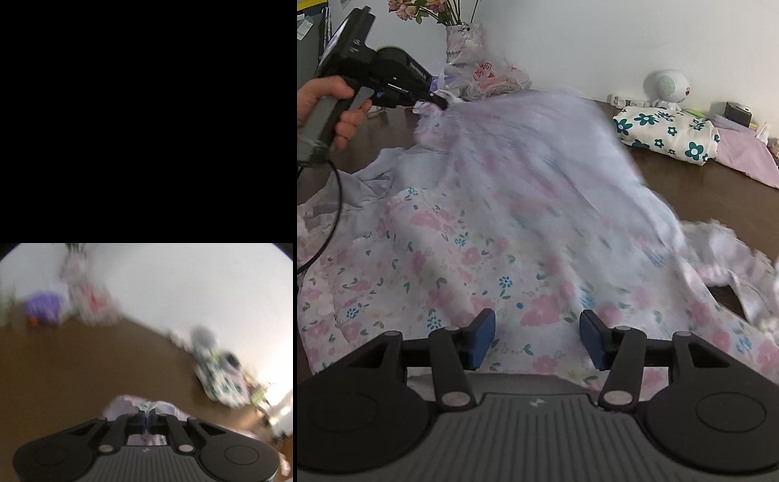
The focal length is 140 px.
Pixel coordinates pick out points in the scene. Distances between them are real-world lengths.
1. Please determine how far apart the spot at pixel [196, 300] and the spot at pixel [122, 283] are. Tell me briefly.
Roughly 33 cm in a straight line.
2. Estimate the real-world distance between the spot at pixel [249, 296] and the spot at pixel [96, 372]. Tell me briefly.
approx 66 cm
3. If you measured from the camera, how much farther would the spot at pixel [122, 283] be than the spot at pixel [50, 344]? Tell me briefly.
Depth difference is 22 cm.
